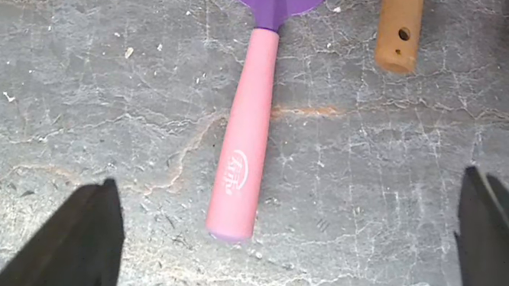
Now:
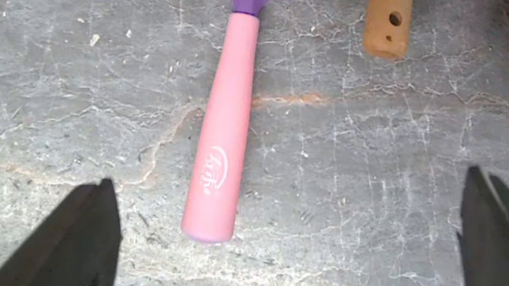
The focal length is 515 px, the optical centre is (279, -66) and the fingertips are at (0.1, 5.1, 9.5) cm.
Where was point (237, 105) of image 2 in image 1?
[257, 113]
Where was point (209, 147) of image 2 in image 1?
[231, 151]
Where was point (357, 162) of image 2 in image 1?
[371, 173]
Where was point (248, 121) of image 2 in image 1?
[267, 129]
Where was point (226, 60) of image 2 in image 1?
[248, 72]
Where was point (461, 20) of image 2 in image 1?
[470, 39]
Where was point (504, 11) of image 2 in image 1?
out of view
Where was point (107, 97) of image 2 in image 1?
[139, 105]
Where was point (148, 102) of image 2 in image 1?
[176, 111]
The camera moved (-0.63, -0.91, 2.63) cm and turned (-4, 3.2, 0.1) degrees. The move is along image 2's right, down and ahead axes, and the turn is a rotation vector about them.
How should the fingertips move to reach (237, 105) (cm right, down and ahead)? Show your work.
Match in image 1: (257, 113)
Lens distortion: small
Corrected for the turn = (257, 113) rotated by (4, -3.2, -0.1) degrees = (229, 74)
Disparity in y = 74 − 105 = -31 px
Pixels from centre = 74 − (-66) = 140 px
Depth = (focal length × move down − pixels from centre × move ahead) / disparity = (515 × (-0.91) − 140 × 2.63) / (-31) = (-468.65 − 368.2) / (-31) = -836.85 / (-31) = 27.0 cm
Right of the camera ≈ -2.2 cm
Down from the camera ≈ 8.3 cm
From the fingertips = (right, down, depth) − fingertips = (-2.2, 8.3, 27.0) − (0.1, 5.1, 9.5) = (-2.3, 3.2, 17.5) cm
Between the fingers? no
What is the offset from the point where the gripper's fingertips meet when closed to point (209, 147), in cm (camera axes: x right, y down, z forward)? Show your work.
Match in image 1: (231, 151)
Lens distortion: small
Corrected for the turn = (231, 151) rotated by (4, -3.2, -0.1) degrees = (204, 111)
Disparity in y = 111 − 147 = -36 px
Pixels from centre = 111 − (-66) = 177 px
Depth = (focal length × move down − pixels from centre × move ahead) / disparity = (515 × (-0.91) − 177 × 2.63) / (-36) = (-468.65 − 465.51) / (-36) = -934.16 / (-36) = 25.9 cm
Right of the camera ≈ -3.6 cm
Down from the camera ≈ 10.0 cm
From the fingertips = (right, down, depth) − fingertips = (-3.6, 10.0, 25.9) − (0.1, 5.1, 9.5) = (-3.7, 4.9, 16.4) cm
Between the fingers? no
